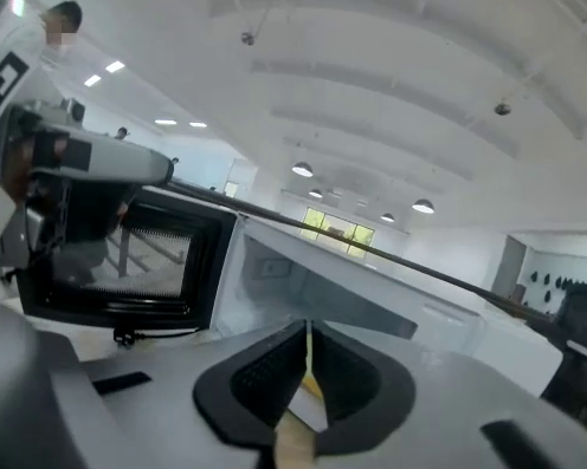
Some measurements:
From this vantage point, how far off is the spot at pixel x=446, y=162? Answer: The camera is 318.8 centimeters from the spot at pixel x=446, y=162.
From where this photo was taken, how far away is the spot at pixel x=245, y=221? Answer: 29.7 centimeters.
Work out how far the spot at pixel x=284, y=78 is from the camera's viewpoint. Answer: I'd say 294.7 centimeters.
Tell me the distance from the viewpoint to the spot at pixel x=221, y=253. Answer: Estimated at 29.9 centimeters.
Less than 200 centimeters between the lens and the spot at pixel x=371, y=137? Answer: nope
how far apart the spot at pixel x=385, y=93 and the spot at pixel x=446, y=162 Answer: I'd say 229.0 centimeters.
